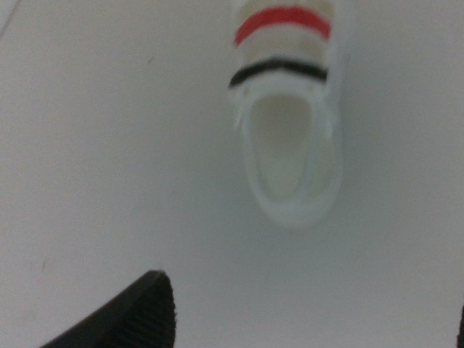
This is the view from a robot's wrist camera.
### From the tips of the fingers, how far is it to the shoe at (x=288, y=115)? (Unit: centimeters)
13.8

